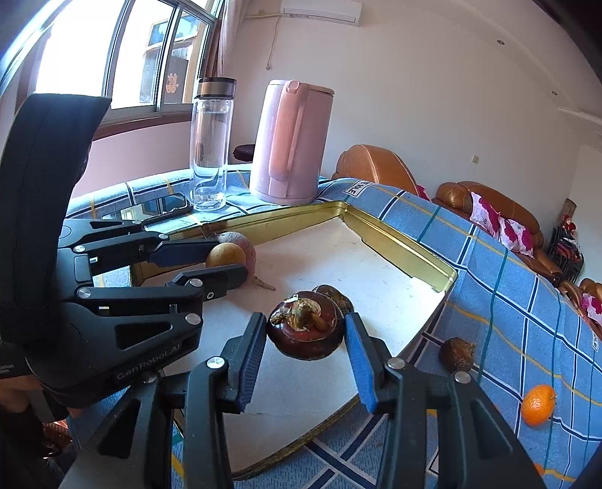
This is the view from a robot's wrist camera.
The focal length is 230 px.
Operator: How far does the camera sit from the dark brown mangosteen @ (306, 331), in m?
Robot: 0.107 metres
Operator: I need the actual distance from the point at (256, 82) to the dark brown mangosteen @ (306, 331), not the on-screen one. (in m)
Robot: 2.602 metres
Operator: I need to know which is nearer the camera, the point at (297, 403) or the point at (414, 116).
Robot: the point at (297, 403)
